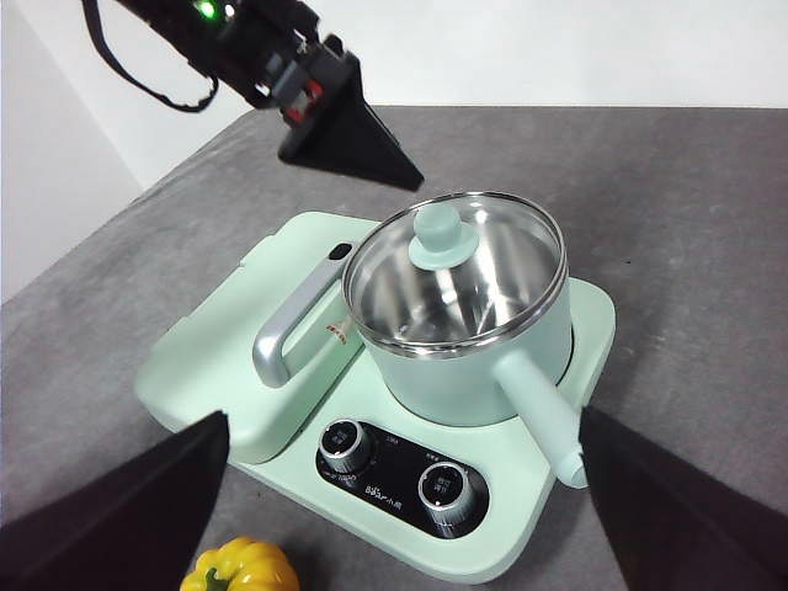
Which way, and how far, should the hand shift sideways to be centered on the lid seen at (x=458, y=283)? For the lid seen at (x=458, y=283): 3.5 cm right.
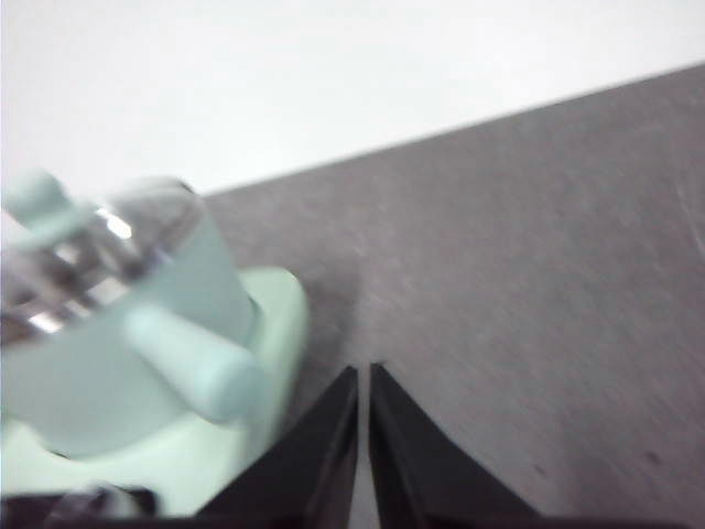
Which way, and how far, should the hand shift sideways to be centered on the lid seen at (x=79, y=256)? For the lid seen at (x=79, y=256): 15.0 cm left.
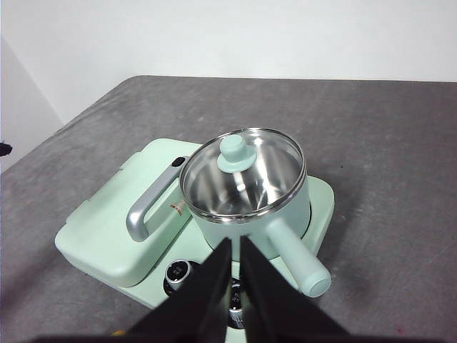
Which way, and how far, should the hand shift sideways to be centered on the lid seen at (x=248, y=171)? For the lid seen at (x=248, y=171): 1.6 cm right.
